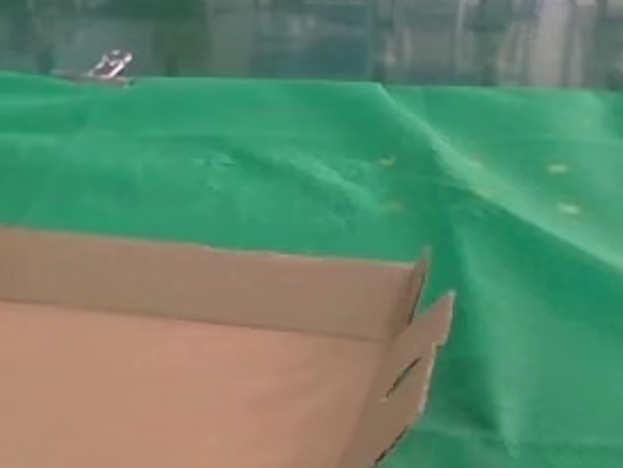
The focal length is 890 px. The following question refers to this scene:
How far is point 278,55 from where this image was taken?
9.773 feet

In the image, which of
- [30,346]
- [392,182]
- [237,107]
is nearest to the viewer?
[30,346]

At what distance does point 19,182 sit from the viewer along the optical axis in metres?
0.58

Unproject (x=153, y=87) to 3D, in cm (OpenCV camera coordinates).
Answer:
(-12.5, -11.5, 71.7)

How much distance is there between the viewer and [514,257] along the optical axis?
477 mm

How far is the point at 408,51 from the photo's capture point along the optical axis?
2.97 metres

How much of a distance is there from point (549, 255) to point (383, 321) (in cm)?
11.8

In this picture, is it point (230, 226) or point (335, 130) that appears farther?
point (335, 130)

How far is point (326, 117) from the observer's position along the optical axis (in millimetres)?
658

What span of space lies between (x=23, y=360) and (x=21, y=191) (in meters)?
0.20

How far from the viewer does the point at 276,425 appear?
1.094ft

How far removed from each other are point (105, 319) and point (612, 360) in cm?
23.8

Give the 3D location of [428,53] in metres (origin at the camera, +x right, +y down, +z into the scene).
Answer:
(0.381, -0.583, 2.938)

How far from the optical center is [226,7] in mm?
3401

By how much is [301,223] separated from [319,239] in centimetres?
2.1

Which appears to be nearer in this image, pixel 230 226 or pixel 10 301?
pixel 10 301

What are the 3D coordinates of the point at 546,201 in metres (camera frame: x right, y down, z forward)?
(0.141, -0.019, 0.536)

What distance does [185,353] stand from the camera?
394mm

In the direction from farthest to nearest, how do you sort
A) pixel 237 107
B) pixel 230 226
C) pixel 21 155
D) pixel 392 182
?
pixel 237 107 → pixel 21 155 → pixel 392 182 → pixel 230 226

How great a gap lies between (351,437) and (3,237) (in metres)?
0.25

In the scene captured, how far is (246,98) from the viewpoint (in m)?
0.69

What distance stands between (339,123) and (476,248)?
192 millimetres

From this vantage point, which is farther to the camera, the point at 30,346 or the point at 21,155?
the point at 21,155
